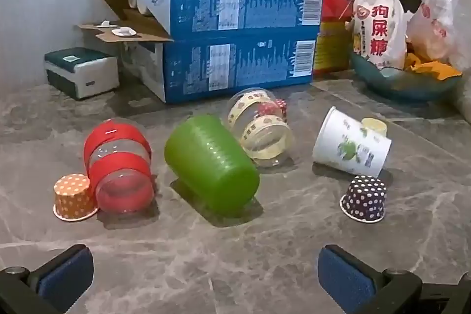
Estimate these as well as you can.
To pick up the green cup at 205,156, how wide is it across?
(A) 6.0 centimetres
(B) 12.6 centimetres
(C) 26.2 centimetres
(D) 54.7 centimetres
A

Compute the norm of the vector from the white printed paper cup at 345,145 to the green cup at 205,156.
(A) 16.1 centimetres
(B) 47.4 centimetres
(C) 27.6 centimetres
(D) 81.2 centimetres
A

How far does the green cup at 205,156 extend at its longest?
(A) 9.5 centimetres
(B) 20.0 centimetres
A

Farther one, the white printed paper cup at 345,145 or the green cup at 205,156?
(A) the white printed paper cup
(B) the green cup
A

